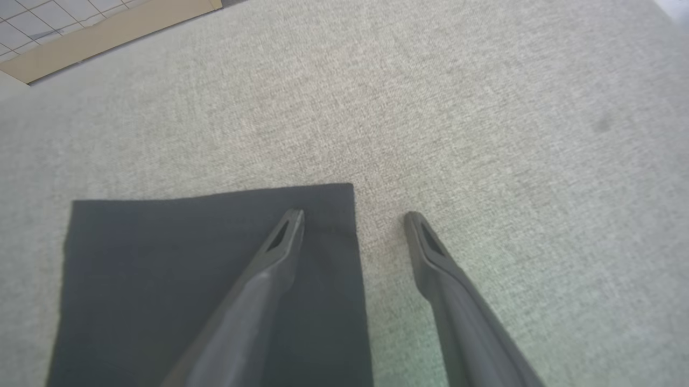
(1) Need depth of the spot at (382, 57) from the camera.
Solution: 14.3 cm
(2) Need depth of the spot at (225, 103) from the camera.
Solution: 14.2 cm
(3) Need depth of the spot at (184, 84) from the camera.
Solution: 14.3 cm
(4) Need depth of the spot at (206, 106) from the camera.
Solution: 14.2 cm
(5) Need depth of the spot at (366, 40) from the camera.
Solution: 14.6 cm
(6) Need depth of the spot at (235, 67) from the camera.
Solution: 14.6 cm
